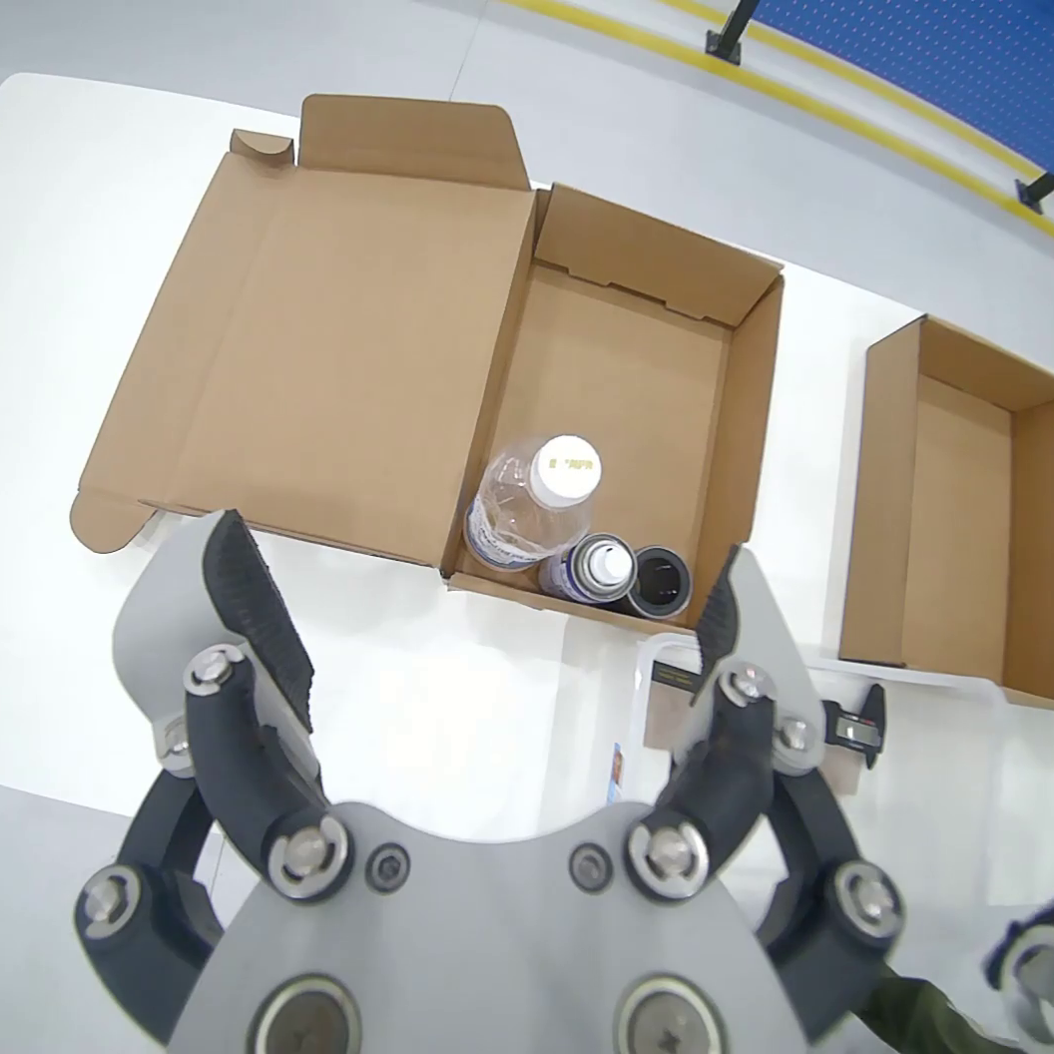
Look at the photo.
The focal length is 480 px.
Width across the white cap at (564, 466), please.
Approximately 0.03 metres.
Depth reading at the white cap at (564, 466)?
The depth is 0.21 metres.
